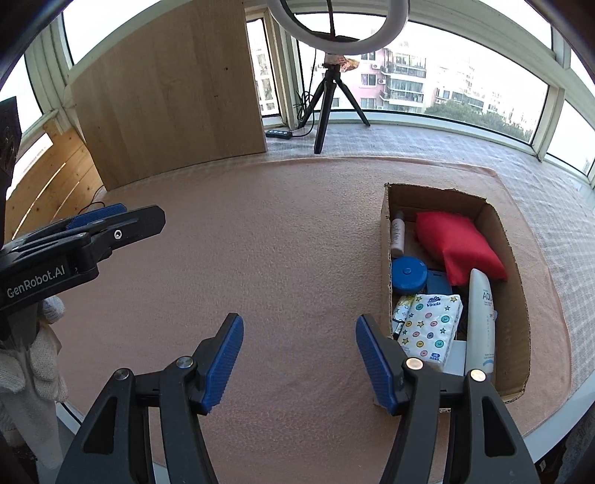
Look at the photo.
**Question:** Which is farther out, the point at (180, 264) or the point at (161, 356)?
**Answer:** The point at (180, 264)

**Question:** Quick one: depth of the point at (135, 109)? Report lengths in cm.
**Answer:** Around 36.0 centimeters

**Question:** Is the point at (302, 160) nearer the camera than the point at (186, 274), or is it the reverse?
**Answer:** The point at (186, 274)

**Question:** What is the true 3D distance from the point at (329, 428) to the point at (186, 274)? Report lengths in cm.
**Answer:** Around 27.6 centimeters

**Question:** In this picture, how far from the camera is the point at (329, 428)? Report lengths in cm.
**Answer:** Around 18.5 centimeters

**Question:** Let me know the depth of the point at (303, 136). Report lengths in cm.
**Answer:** Around 48.7 centimeters

